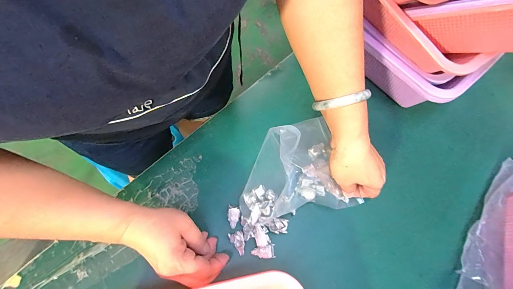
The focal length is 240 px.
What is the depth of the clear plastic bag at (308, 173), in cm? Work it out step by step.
Endpoints: (239, 201), (363, 201)
True span ≈ 18.7 cm
Span in pixels = 363 - 239 = 124 px
Distance = focal length * true span / span in pixels = 240 * 18.7 / 124 = 36.2 cm
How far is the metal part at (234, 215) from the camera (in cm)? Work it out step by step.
Endpoints: (236, 206), (231, 228)
True span ≈ 3.2 cm
Span in pixels = sqrt((236 - 231)^2 + (228 - 206)^2) = 23 px
Distance = focal length * true span / span in pixels = 240 * 3.2 / 23 = 33.4 cm
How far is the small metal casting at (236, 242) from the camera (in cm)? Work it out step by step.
Endpoints: (234, 232), (243, 254)
True span ≈ 3.2 cm
Span in pixels = sqrt((243 - 234)^2 + (254 - 232)^2) = 24 px
Distance = focal length * true span / span in pixels = 240 * 3.2 / 24 = 32.0 cm
